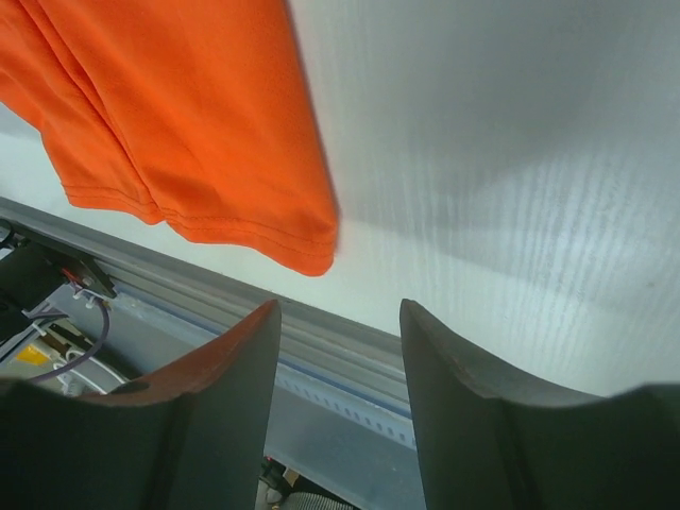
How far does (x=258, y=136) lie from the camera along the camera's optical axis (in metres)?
0.165

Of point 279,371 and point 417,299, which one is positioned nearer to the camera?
point 417,299

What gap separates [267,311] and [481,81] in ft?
0.300

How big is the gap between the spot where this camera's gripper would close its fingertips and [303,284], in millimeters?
102

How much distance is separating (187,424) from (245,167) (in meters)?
0.145

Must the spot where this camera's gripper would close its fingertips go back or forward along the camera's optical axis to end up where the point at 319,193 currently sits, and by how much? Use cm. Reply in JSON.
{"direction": "forward", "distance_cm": 2.6}

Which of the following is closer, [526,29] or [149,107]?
[526,29]

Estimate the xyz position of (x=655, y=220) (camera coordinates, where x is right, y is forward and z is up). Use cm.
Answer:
(9.5, 12.0, 0.8)

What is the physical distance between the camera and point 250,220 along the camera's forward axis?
21.3 cm

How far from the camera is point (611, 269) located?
13.9 cm

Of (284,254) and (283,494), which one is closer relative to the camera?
(284,254)

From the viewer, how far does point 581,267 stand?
5.68 inches

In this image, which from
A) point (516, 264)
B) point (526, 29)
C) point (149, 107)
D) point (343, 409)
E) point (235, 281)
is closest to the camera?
point (526, 29)

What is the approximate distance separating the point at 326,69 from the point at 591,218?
0.328ft

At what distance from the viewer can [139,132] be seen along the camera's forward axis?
19.5cm

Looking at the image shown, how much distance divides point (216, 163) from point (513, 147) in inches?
5.32

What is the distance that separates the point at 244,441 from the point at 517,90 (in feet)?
0.379

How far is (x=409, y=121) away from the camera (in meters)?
0.136

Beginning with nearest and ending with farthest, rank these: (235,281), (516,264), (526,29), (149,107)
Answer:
(526,29) < (516,264) < (149,107) < (235,281)

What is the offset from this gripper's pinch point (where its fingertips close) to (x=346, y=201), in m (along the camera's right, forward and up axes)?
(0.004, 0.028, 0.038)

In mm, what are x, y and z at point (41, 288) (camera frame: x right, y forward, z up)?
(-344, 462, -48)

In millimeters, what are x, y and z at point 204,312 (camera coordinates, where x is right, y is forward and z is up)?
(-125, 372, -59)

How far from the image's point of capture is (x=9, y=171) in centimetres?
36.7

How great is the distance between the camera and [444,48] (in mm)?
115

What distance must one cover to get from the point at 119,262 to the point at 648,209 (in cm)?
41.4

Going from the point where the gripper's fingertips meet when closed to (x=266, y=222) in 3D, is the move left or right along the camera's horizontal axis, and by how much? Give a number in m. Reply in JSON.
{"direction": "left", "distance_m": 0.036}

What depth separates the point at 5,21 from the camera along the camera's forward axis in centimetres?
19.2
